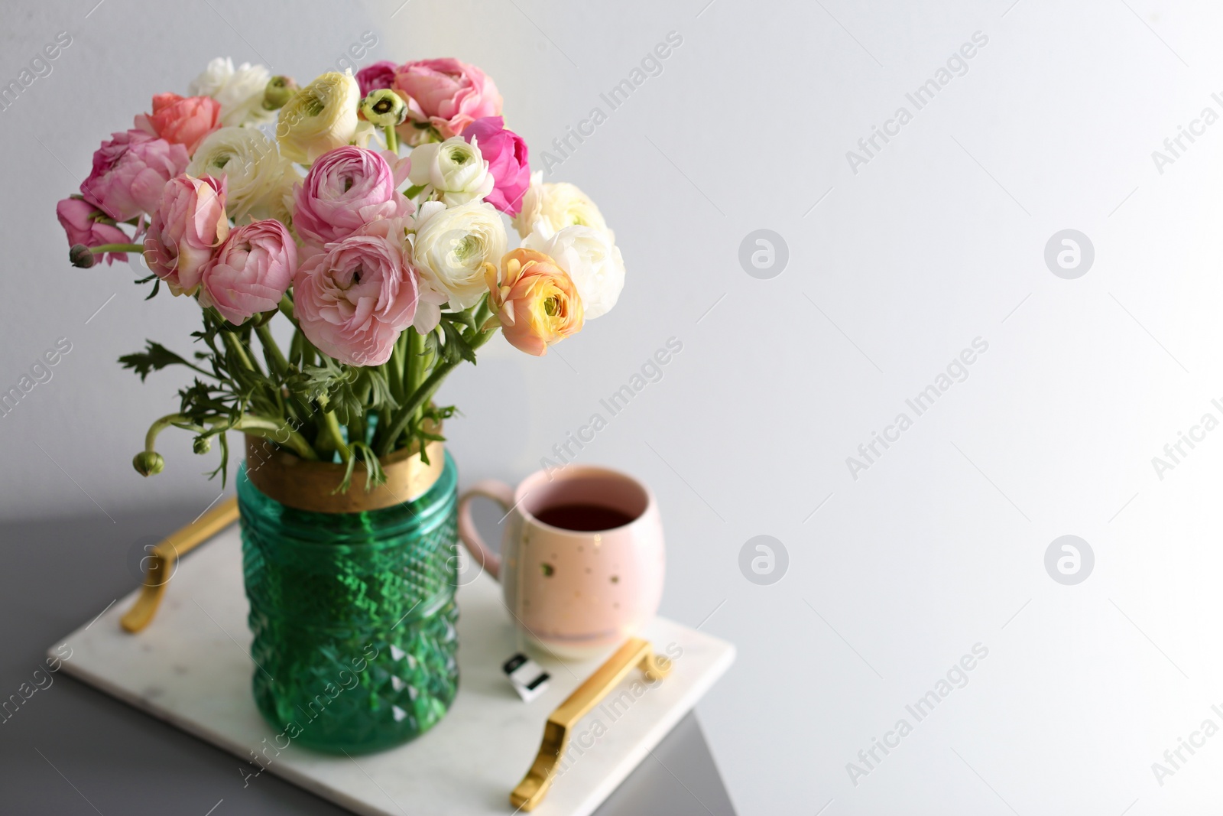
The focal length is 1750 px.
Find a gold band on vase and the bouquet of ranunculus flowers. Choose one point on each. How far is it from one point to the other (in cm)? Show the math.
Gold band on vase: pixel (329, 476), depth ~ 89.6 cm
Bouquet of ranunculus flowers: pixel (340, 250), depth ~ 78.6 cm
Gap in the image plane ~ 10.8 cm
Depth gap = 89.6 - 78.6 = 11.0 cm
Distance = sqrt(gap in the image plane**2 + depth gap**2) = sqrt(10.8**2 + 11.0**2) = 15.4 cm
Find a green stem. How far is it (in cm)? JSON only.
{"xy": [241, 424], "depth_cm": 84.7}
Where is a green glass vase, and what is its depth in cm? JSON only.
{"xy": [352, 617], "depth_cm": 92.4}
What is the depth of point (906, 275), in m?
1.261
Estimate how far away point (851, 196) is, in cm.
124.4
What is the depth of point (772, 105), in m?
1.216
